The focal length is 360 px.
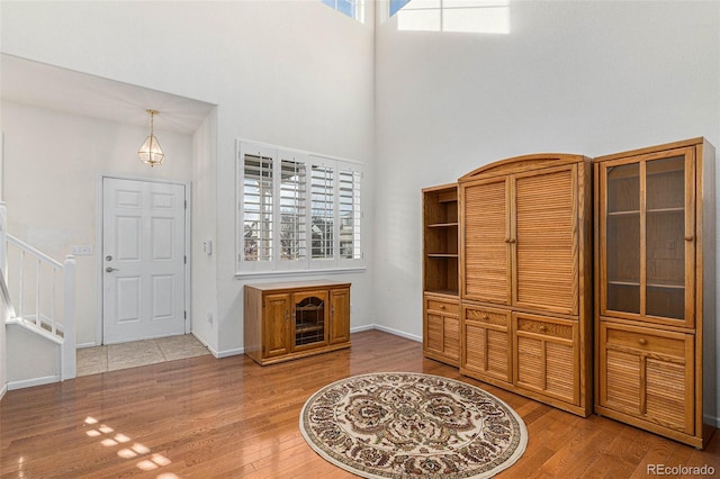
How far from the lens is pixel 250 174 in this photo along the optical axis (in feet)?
13.9

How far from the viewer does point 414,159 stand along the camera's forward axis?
15.8 ft

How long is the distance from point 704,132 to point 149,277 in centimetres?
587

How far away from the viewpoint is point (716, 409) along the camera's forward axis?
252 cm

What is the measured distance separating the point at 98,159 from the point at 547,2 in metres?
5.28

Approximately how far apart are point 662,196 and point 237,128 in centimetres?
401

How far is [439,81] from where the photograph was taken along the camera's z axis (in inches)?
176

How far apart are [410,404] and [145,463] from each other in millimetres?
1794

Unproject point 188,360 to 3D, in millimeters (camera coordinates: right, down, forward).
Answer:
(-1889, 1332, 3932)

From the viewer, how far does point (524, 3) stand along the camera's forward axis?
3584 mm

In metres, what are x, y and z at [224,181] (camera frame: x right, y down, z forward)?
(-1.55, -0.66, 4.08)

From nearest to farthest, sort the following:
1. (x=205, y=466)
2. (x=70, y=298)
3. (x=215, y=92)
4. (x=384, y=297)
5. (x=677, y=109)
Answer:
1. (x=205, y=466)
2. (x=677, y=109)
3. (x=70, y=298)
4. (x=215, y=92)
5. (x=384, y=297)

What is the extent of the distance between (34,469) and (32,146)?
3620mm

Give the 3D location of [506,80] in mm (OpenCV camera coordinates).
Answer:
(1540, -1670, 3746)

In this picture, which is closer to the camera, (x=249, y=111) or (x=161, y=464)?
(x=161, y=464)

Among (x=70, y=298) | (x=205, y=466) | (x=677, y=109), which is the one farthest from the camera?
(x=70, y=298)

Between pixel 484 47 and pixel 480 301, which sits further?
pixel 484 47

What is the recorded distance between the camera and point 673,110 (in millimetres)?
2676

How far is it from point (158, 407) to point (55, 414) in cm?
70

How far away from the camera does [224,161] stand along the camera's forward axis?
408 centimetres

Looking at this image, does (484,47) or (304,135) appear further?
(304,135)

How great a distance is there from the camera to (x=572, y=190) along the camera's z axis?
2705 mm

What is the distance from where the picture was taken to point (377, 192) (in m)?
5.40
